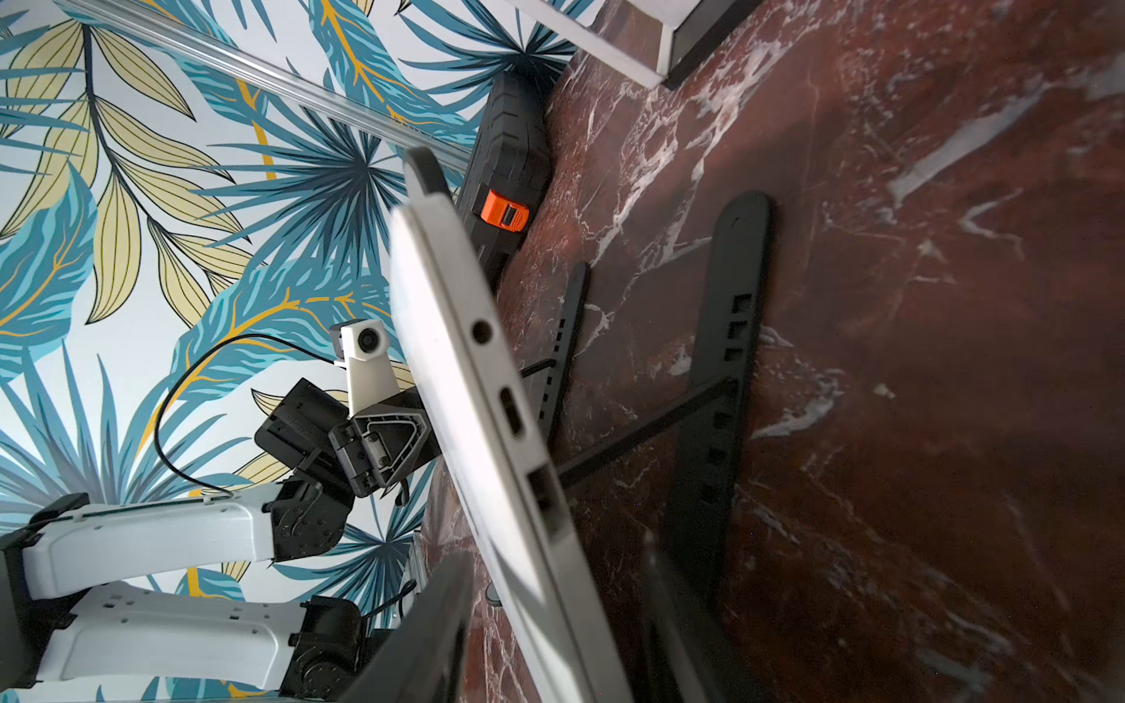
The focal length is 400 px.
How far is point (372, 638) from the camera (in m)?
0.48
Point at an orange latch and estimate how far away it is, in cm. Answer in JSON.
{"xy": [501, 213], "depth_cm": 49.1}
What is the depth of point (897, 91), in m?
0.13
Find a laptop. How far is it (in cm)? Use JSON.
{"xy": [447, 323], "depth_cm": 7.0}
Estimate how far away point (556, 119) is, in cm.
52.4
